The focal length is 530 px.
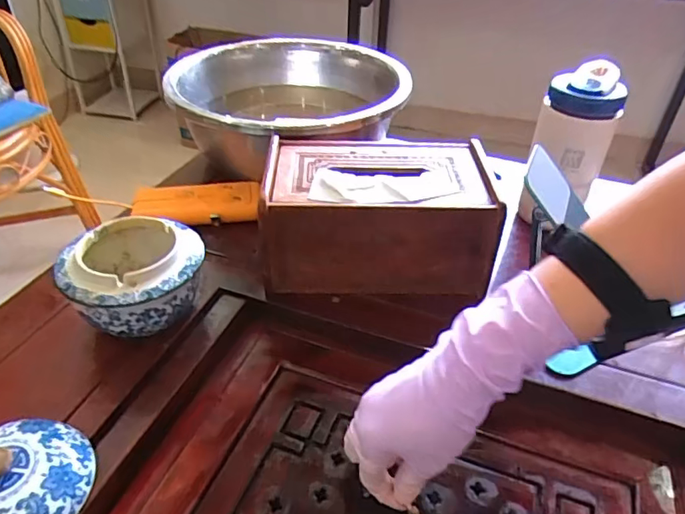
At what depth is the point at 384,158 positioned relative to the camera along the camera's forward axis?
0.539 metres

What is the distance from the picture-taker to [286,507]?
390 millimetres

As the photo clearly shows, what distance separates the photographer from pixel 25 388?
422 millimetres

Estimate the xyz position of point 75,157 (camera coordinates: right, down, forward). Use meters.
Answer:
(-1.161, -0.431, 2.285)

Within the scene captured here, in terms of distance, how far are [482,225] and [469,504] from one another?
23.2cm

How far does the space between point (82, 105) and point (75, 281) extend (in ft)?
7.453

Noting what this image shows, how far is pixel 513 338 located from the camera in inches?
12.20

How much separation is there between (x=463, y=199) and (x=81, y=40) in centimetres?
243.3

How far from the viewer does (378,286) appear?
521 millimetres

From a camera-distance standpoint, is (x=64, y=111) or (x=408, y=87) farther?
(x=64, y=111)

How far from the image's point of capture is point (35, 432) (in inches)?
14.51

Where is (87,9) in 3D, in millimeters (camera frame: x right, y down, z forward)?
(-1091, -1062, 2249)

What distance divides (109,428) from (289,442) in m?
0.140

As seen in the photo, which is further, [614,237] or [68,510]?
[68,510]

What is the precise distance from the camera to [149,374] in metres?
0.442

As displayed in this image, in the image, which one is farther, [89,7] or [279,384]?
[89,7]

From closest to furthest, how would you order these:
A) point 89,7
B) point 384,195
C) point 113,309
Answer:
point 113,309, point 384,195, point 89,7

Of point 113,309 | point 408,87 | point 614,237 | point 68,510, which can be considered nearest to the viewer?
point 614,237

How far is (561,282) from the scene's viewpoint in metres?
0.309

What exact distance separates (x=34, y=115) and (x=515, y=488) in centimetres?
140.9

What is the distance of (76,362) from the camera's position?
17.41 inches

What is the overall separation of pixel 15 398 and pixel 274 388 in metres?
0.206

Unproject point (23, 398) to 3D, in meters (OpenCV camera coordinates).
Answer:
(-0.252, 0.112, 0.415)
